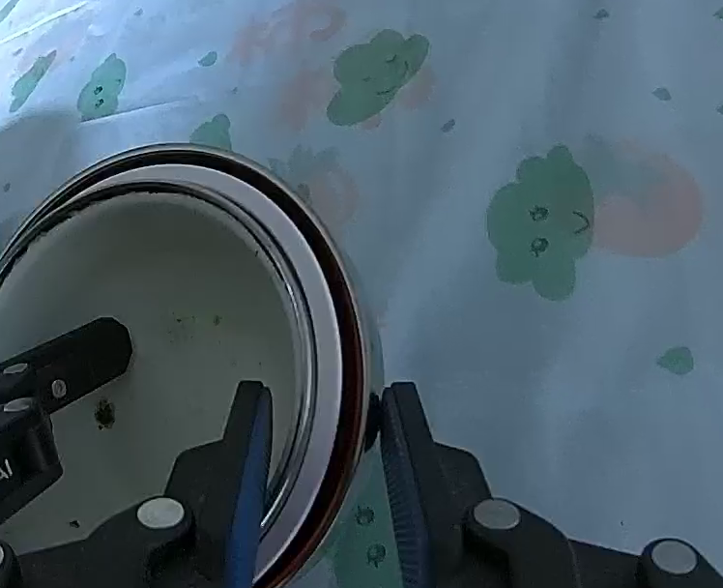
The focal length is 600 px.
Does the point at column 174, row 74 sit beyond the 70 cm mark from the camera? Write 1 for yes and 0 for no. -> 0
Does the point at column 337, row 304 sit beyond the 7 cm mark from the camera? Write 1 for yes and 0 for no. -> 1
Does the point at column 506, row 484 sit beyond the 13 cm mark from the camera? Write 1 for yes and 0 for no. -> 1
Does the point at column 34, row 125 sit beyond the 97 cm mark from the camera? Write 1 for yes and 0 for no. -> 0
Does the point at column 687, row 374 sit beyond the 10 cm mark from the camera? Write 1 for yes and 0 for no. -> 1
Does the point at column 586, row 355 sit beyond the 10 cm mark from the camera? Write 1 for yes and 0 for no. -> 1
